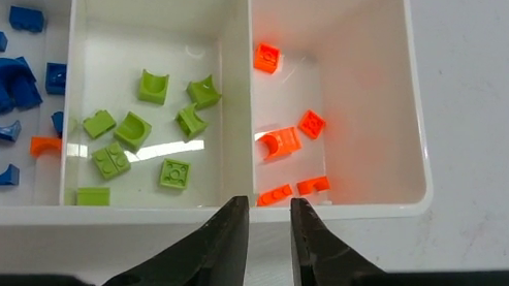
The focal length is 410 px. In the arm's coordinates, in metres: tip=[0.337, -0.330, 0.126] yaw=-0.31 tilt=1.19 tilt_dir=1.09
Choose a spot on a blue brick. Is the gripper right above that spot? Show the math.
Blue brick: pixel (23, 19)
Spot straight below the gripper: (253, 214)
Offset right in the picture ~ -0.118 m
Offset up in the picture ~ 0.118 m
Picture right, in the arm's axes = (cos(yaw), sin(yaw)) = (cos(-0.31), sin(-0.31)) = (0.952, -0.305)
Picture up, in the arm's axes = (-sin(yaw), cos(yaw)) = (0.305, 0.952)
Move = offset right * picture right + offset up * picture up = -0.118 * (0.952, -0.305) + 0.118 * (0.305, 0.952) = (-0.076, 0.148) m
New position = tip + move = (0.337, -0.330) + (-0.076, 0.148) = (0.261, -0.182) m
Length of the move = sqrt((-0.076)**2 + 0.148**2) = 0.166 m
Lined up (within 0.02 m)? 0.166 >= 0.02, so no
